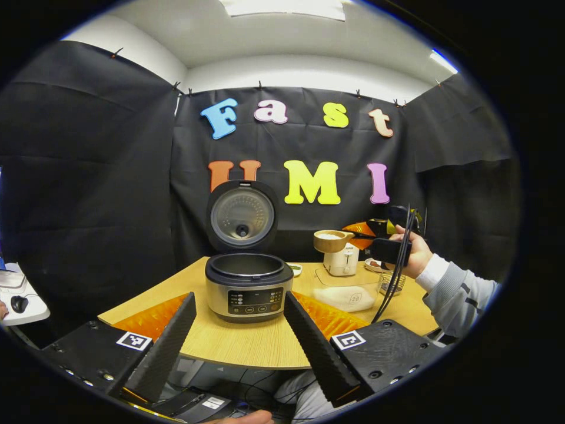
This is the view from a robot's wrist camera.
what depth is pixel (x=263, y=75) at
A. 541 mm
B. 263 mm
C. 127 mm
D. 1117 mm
D.
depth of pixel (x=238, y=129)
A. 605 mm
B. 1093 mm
B.
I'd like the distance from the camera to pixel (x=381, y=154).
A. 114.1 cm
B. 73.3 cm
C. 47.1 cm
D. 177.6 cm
A.
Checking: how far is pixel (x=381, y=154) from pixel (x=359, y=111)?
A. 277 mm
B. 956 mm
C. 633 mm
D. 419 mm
D.
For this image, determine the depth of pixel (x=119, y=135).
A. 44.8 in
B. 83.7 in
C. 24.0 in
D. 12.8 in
C.
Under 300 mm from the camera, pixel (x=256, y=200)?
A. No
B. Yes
A.
